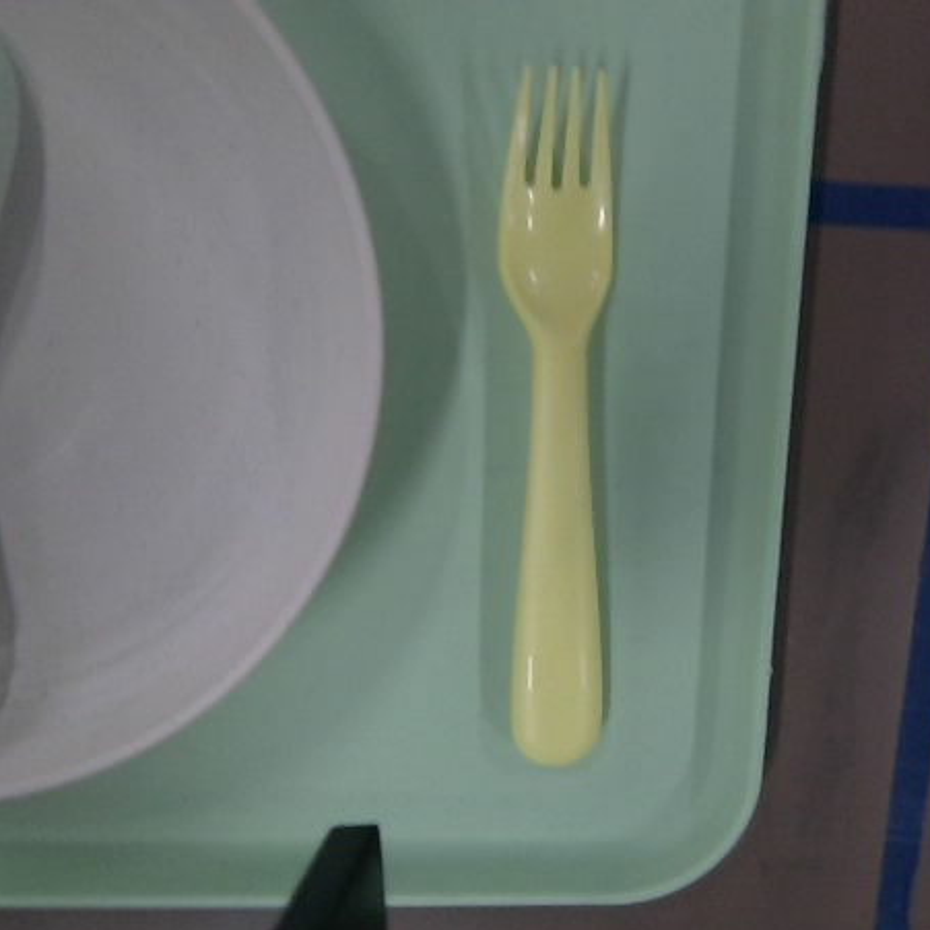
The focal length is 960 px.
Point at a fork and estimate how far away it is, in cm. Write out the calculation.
Position in the image: (557, 252)
Opposite edges: (555, 69), (555, 766)
Span in the image = 766 - 69 = 697 px
Real span ~ 16.1 cm
Distance from the camera = focal length * real span / span in the image = 960 * 16.1 / 697 = 22.2 cm
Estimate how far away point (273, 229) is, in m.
0.201
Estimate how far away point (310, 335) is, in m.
0.206
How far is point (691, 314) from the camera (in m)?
0.220
